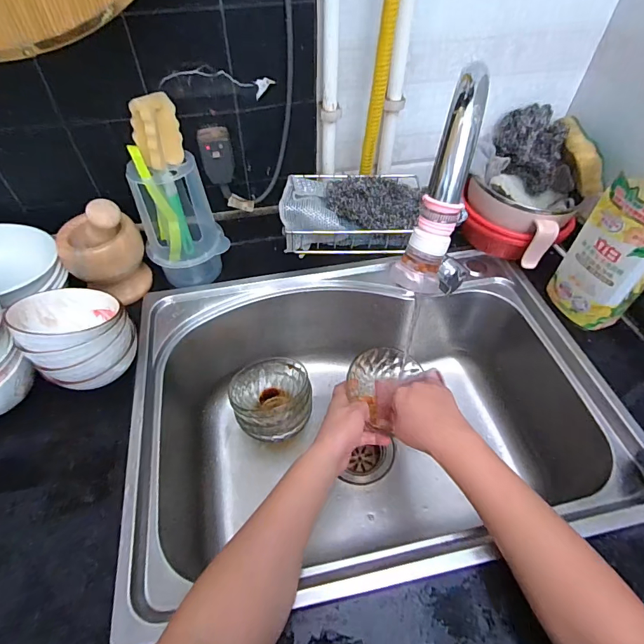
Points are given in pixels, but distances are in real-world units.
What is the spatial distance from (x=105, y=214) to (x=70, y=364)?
186 millimetres

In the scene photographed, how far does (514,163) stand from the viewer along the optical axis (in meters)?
0.615

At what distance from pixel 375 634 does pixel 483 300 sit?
0.450 metres

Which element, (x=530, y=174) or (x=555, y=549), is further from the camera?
(x=530, y=174)

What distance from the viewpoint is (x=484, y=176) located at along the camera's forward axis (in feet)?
1.985

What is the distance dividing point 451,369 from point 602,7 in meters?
0.554

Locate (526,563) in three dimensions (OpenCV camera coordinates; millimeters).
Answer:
(170, 200, 354)

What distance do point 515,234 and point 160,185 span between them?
19.67 inches

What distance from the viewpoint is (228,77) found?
49.3cm

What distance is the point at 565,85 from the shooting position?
0.608 metres

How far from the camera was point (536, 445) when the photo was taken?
24.63 inches

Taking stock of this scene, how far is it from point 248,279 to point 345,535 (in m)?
0.412

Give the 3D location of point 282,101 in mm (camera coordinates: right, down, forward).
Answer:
(-55, -298, 527)

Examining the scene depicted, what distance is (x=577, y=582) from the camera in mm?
328

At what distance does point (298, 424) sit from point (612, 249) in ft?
1.559

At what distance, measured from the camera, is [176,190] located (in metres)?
0.538

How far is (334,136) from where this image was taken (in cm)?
56.1

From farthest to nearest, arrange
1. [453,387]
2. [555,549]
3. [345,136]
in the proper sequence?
1. [453,387]
2. [345,136]
3. [555,549]

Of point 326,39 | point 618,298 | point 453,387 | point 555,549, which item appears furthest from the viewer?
point 453,387

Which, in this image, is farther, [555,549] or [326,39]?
[326,39]

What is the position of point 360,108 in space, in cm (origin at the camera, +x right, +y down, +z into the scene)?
(5.3, -30.5, 56.0)

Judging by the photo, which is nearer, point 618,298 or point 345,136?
point 618,298

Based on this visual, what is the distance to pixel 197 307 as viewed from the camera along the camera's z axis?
0.600 metres
